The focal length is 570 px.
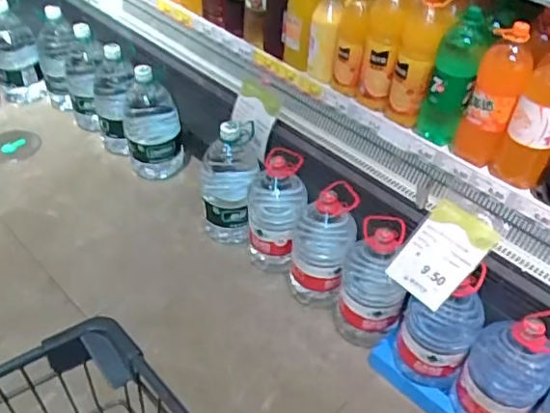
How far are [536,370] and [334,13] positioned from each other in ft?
2.906

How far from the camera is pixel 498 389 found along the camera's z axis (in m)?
1.110

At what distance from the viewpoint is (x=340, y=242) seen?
4.625ft

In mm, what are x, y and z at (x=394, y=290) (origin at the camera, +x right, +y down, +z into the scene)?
(267, 189, 1264)

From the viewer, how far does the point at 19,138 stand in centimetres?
194.8

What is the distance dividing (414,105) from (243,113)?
1.558 ft

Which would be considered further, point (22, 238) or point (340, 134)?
point (22, 238)

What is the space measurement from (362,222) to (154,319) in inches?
21.22

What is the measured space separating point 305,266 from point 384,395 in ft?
1.129

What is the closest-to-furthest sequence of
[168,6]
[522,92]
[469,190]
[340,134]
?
1. [522,92]
2. [469,190]
3. [340,134]
4. [168,6]

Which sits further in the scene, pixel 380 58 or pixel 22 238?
pixel 22 238

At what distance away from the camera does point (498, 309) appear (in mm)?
1138

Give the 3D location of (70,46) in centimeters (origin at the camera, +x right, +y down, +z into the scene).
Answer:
(-71.2, -55.7, 197.2)

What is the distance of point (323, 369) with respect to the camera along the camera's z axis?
133.4 centimetres

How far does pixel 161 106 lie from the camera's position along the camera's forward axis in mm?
1720

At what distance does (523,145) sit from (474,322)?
1.231 feet

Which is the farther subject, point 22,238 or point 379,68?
point 22,238

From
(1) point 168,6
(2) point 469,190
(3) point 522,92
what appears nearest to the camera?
(3) point 522,92

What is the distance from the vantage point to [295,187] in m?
1.473

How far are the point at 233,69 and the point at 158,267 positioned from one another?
23.97 inches

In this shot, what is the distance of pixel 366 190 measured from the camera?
4.257 feet

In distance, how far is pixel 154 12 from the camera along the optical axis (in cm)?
194.4

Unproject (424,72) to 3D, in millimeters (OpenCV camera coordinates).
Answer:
(335, -300, 1270)
